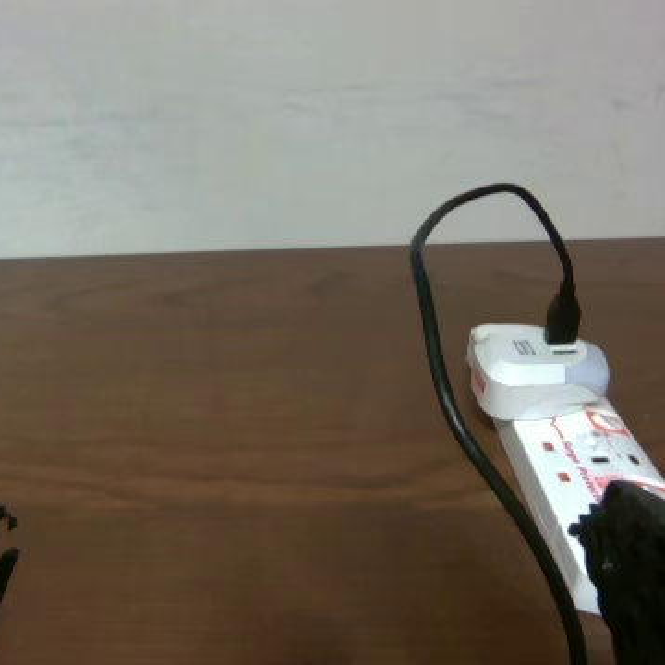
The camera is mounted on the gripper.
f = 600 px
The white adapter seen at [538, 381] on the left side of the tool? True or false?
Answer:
False
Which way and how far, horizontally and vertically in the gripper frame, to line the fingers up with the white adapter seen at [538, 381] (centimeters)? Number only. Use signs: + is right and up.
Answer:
[14.3, -9.2]
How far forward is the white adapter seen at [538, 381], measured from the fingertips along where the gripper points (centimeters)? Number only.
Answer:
21.8
